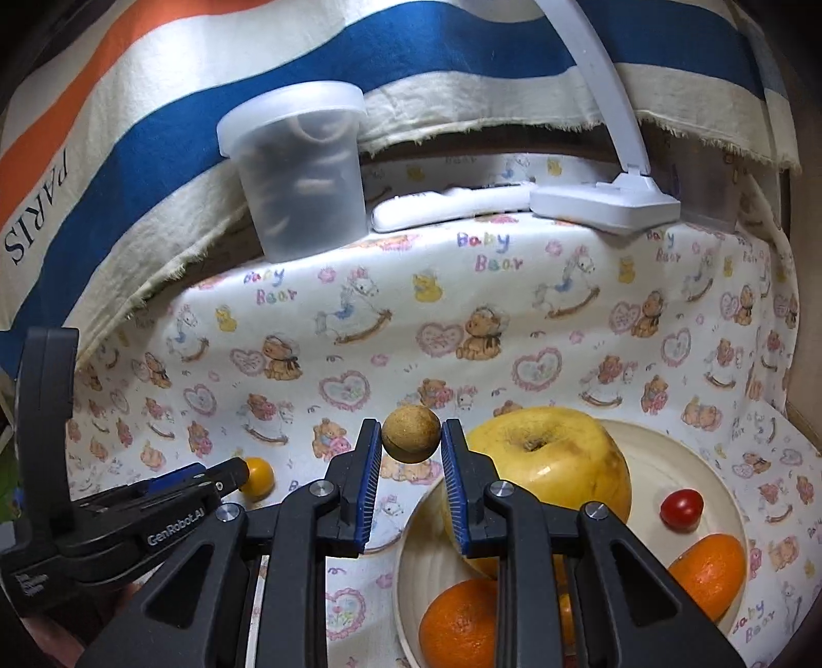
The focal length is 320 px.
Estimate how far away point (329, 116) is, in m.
0.14
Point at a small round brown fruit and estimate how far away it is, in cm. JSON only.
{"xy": [411, 434], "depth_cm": 11.2}
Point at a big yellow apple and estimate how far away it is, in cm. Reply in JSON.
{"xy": [550, 463], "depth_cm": 10.1}
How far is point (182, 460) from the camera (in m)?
0.23
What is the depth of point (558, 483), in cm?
9.5
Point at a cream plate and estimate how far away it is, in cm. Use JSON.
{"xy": [668, 463], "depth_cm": 14.3}
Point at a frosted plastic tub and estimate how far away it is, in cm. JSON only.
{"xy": [303, 175], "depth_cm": 16.0}
